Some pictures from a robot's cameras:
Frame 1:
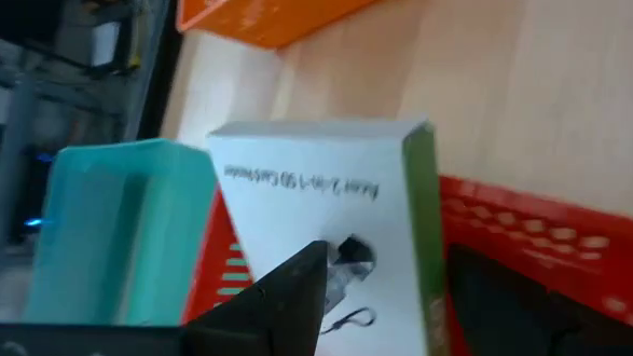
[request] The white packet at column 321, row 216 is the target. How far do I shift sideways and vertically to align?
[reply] Left 1.8 centimeters / up 1.5 centimeters
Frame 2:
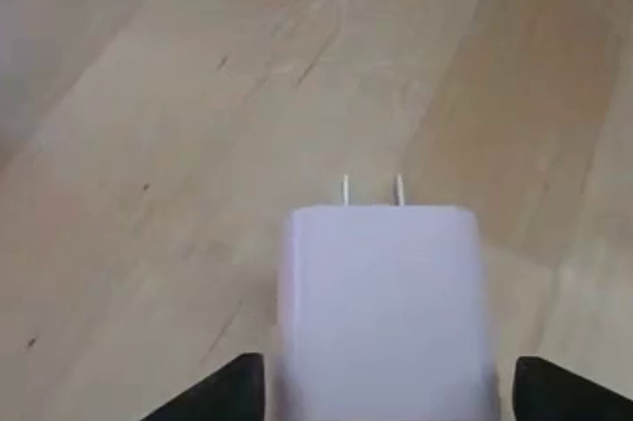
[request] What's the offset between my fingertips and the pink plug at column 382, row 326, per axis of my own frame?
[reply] Right 0.2 centimeters / up 0.9 centimeters / forward 0.5 centimeters
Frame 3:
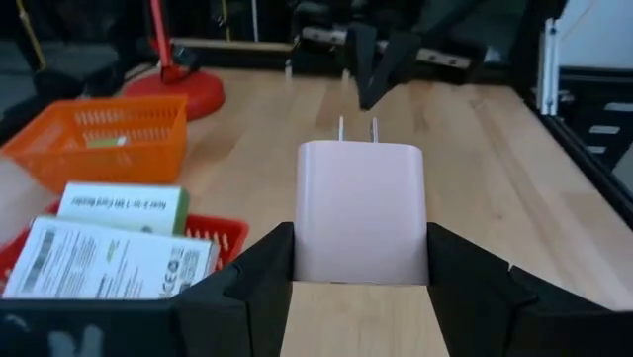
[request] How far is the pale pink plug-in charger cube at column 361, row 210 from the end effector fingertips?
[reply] 2.0 centimeters
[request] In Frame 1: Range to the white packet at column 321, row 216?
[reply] 10.4 centimeters
